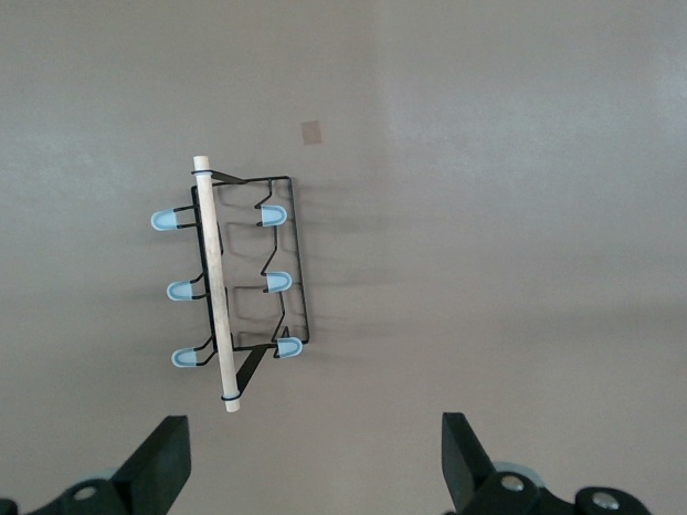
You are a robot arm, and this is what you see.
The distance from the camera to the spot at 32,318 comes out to 59 centimetres.
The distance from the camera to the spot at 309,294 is 59 centimetres.
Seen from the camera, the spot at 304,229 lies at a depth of 58 centimetres.
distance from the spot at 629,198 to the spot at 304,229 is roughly 44 centimetres
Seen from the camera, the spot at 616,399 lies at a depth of 61 centimetres.
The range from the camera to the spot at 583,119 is 56 centimetres.
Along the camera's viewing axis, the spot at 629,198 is 58 centimetres out.
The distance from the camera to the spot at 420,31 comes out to 55 centimetres.
